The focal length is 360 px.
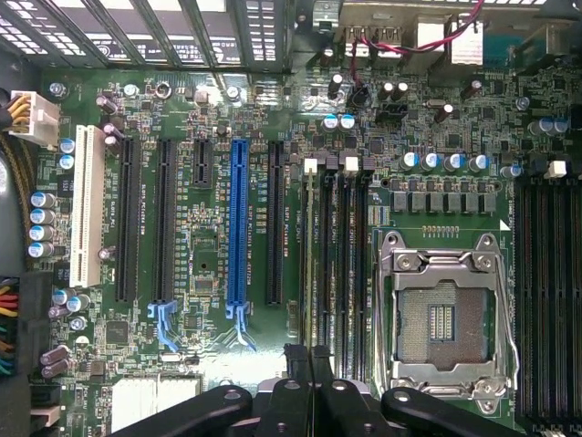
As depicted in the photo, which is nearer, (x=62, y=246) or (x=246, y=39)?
(x=246, y=39)

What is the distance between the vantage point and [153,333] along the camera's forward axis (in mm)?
200

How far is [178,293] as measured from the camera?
0.201 meters

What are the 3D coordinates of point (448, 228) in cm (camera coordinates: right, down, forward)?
(9.1, 0.6, 20.8)

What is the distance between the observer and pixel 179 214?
204 millimetres

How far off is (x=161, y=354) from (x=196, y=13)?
0.571 ft

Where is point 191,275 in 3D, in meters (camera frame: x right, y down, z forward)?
(-0.056, 0.032, 0.202)

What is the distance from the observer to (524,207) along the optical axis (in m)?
0.209

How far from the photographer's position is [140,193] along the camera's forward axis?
0.666ft

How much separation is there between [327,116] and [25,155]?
6.67 inches

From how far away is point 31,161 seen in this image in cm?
19.8

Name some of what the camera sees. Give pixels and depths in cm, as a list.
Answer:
- empty CPU socket (446, 318): 20.2 cm

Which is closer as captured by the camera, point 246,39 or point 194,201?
point 246,39

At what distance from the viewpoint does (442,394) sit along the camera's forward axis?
199mm

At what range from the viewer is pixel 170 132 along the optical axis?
0.677ft

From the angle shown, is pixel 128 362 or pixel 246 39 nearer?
pixel 246 39

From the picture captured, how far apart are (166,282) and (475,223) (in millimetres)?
181

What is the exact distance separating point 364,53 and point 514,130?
102mm
